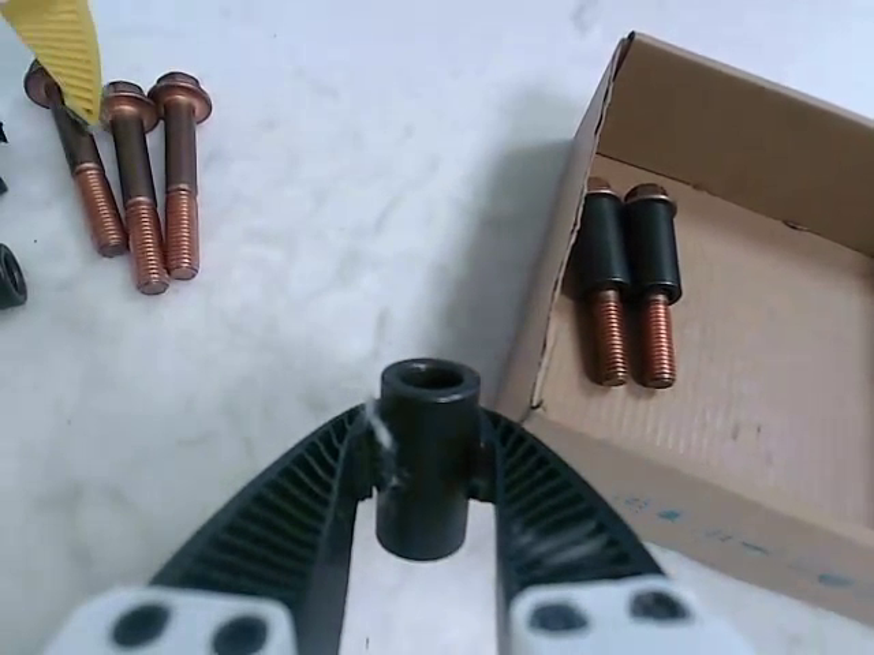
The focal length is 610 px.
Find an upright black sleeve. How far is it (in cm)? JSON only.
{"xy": [426, 466], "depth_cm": 12.0}
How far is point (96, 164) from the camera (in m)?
0.200
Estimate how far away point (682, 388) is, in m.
0.210
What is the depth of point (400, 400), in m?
0.117
